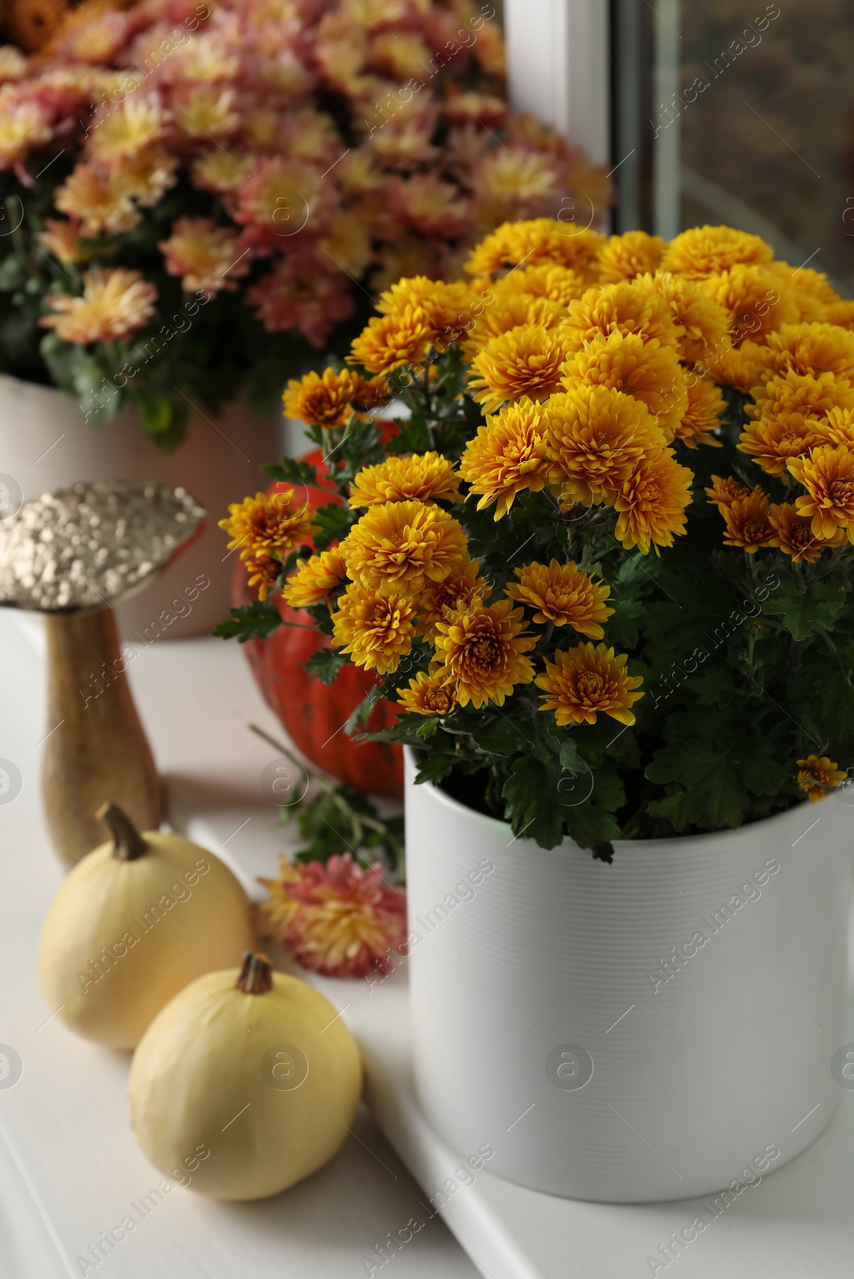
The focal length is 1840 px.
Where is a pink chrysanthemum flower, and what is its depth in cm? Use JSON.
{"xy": [335, 916], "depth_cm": 70.4}
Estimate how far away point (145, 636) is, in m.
0.968
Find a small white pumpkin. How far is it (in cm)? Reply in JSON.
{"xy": [244, 1082], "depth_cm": 60.7}
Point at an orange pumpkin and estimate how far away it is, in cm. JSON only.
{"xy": [314, 697], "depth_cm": 77.9}
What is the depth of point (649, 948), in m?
0.546
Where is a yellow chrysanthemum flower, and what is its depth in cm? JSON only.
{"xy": [537, 247], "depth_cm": 57.9}
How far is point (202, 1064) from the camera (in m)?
0.611
